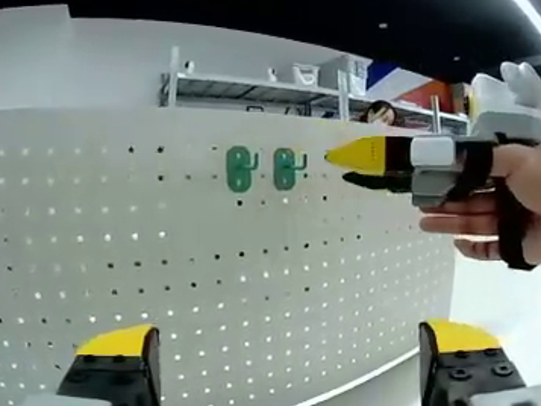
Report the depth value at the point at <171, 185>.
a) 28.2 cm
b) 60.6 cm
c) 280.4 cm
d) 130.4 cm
a
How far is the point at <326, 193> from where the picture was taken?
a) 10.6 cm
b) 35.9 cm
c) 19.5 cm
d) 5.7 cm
b
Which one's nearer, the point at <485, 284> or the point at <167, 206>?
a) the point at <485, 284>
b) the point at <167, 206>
b
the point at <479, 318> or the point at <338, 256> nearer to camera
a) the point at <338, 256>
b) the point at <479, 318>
a
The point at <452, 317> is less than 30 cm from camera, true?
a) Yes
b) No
b
